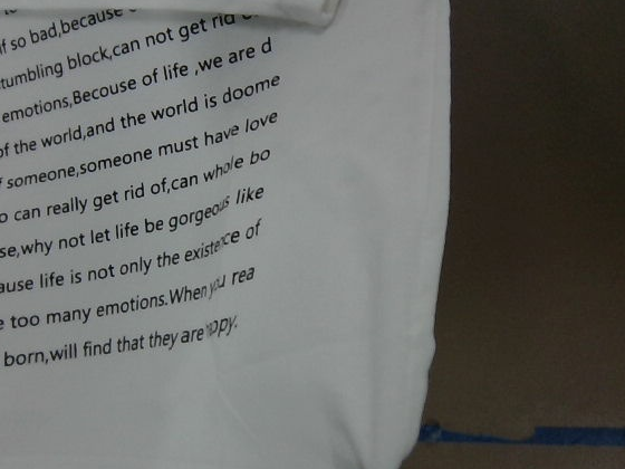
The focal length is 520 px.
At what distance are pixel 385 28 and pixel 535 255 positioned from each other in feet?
0.455

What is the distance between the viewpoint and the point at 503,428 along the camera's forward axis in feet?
0.915

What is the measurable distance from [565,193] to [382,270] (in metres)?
0.126

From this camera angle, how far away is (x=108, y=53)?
273 mm

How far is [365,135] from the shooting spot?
0.709 feet

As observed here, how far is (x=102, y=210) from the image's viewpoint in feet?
0.901

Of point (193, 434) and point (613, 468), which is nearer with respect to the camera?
point (193, 434)

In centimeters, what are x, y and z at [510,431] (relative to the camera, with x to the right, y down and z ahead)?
(10.8, 10.7, 27.8)

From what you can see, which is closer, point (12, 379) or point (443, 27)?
point (443, 27)

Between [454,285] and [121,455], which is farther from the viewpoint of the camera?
[454,285]

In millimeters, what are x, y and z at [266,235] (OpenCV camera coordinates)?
(-20, 0, 229)

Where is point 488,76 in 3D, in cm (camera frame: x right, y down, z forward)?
(9.2, -8.3, 26.5)

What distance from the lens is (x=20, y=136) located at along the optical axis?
0.287m

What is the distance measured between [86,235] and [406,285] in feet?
0.583

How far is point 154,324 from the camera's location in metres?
0.257

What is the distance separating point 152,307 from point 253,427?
0.267 ft

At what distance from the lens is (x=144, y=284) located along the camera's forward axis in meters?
0.263

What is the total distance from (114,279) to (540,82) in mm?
241

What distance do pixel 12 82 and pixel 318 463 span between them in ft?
0.839

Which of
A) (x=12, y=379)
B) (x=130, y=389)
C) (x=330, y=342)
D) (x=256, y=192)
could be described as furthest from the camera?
(x=12, y=379)

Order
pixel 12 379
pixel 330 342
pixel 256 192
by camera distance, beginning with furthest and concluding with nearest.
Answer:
pixel 12 379 > pixel 256 192 > pixel 330 342

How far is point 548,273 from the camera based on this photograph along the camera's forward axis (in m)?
0.266

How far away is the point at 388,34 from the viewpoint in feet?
0.729
